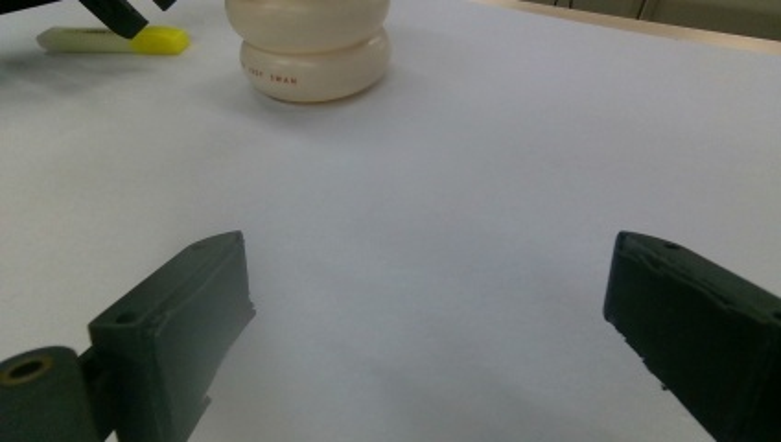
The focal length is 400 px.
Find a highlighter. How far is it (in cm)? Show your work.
Pixel: (161, 41)
Edges: (37, 40), (188, 40)
Size in the image = 188 - 37 = 151 px
Actual size ≈ 12.4 cm
Distance from the camera = focal length · actual size / size in the image = 400 · 12.4 / 151 = 32.8 cm
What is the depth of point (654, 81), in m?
0.267
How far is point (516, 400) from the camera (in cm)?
12.3
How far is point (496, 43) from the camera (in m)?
0.322
